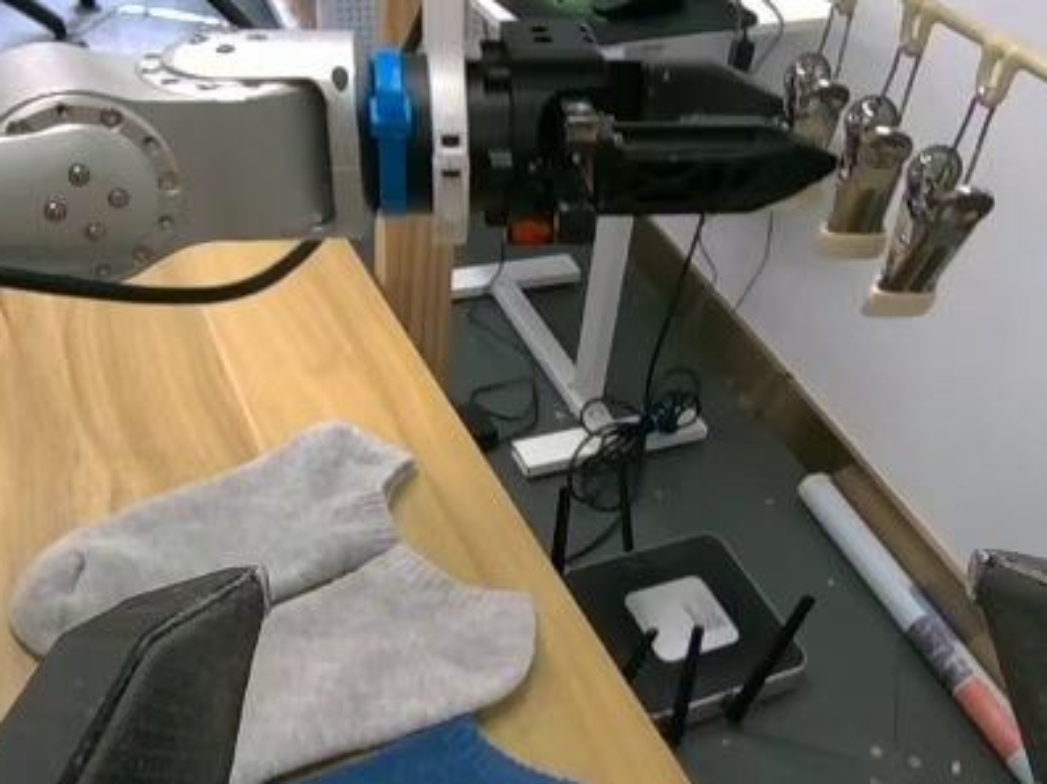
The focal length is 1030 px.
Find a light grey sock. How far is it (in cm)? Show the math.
Location: (301, 513)
Opposite edges: (20, 636), (409, 465)
Apparent span = sqrt((409 - 20)^2 + (636 - 465)^2) = 425 px
Actual span: about 18.3 cm
Distance from the camera = focal length * actual span / apparent span = 1030 * 18.3 / 425 = 44.4 cm
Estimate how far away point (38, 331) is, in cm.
56.9
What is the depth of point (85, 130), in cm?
26.6
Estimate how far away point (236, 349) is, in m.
0.575
